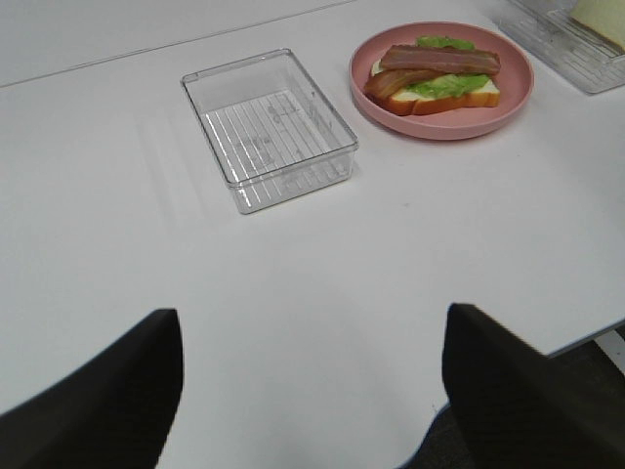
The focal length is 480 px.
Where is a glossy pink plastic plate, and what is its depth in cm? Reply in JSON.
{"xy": [467, 122], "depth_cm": 54.0}
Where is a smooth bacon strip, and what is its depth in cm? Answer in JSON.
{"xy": [441, 59], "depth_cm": 54.6}
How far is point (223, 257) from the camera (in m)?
0.44
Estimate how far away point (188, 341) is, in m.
0.39
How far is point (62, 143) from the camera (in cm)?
55.0
